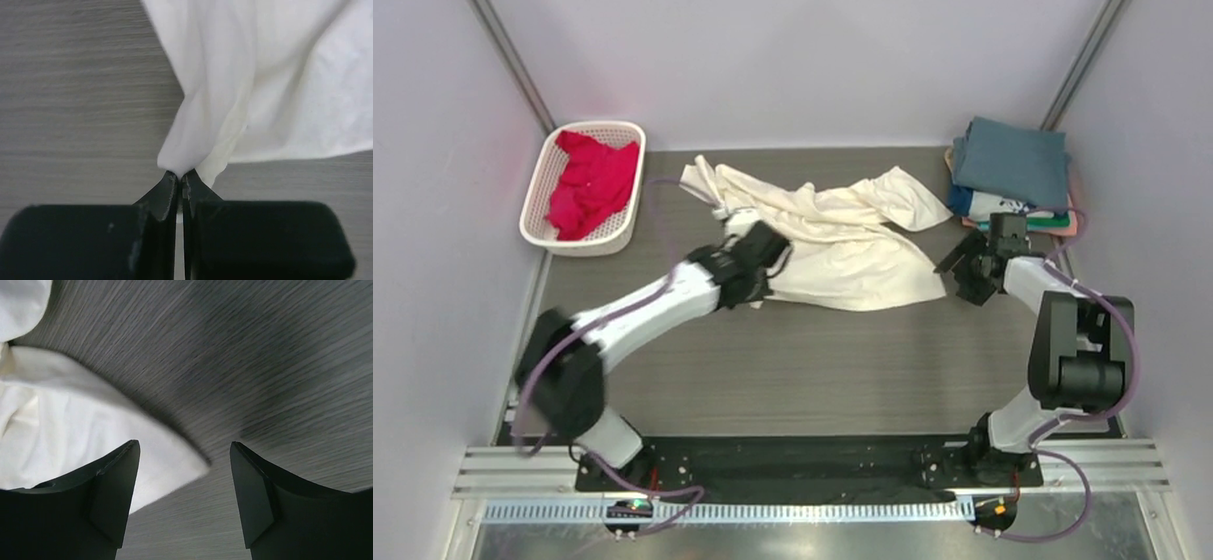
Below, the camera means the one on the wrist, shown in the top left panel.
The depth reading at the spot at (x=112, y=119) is 9 in.
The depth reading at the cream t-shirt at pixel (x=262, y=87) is 7 in.
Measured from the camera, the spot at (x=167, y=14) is 7 in away.
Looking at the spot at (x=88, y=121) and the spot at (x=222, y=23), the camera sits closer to the spot at (x=222, y=23).
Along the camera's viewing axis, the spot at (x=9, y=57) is 8 in out.
